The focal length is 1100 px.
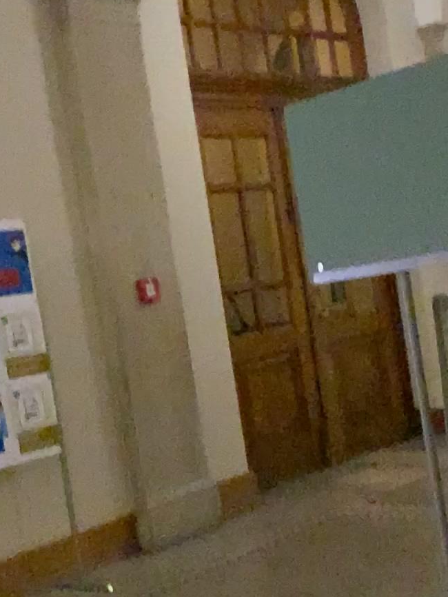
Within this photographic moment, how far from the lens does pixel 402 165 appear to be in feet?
7.38

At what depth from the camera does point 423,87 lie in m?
2.20

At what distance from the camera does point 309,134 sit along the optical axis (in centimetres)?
240

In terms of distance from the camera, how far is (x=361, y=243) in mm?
2327
